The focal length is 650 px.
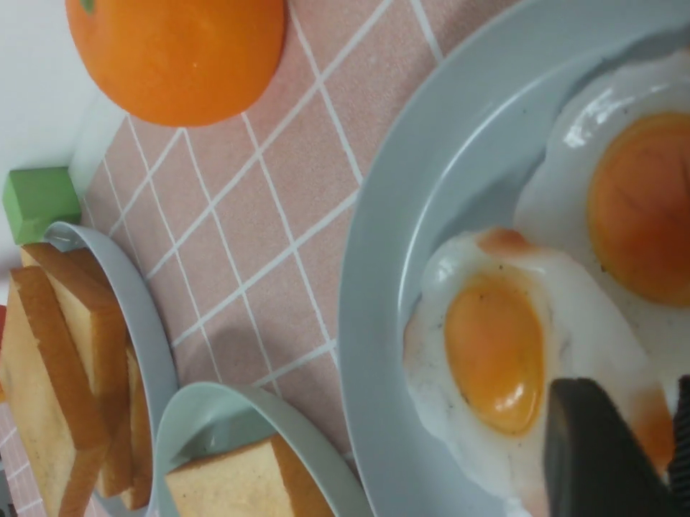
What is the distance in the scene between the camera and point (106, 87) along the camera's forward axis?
0.723ft

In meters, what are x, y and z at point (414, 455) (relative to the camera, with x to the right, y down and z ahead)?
(0.021, 0.060, 0.198)

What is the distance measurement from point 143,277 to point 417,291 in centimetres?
22.0

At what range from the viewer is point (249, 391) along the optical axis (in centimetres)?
25.7

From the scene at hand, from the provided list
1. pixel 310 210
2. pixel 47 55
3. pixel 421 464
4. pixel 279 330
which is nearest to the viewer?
pixel 421 464

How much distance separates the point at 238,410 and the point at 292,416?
0.201ft

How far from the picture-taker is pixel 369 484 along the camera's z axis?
197 millimetres

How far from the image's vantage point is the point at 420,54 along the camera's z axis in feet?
0.60

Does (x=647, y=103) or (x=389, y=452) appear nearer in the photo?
(x=647, y=103)

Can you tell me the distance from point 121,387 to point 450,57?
0.28m

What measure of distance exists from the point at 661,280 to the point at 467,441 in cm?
7.1

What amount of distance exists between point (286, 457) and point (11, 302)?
0.748 feet

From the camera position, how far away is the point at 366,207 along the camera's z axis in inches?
7.07

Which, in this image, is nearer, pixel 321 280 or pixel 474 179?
pixel 474 179

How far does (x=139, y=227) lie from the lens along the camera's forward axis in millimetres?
359

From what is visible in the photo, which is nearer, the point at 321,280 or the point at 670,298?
the point at 670,298

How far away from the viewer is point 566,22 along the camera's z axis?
5.12 inches

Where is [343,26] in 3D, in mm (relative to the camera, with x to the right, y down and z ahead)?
(0, -72, 204)

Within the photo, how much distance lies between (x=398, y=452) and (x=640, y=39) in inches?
5.19

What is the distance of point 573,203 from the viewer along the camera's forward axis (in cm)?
14.3

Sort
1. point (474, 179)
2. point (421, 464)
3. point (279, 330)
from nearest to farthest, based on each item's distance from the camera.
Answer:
point (474, 179), point (421, 464), point (279, 330)

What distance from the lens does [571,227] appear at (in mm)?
144

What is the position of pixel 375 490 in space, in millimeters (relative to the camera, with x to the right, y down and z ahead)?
(9, 71, 197)
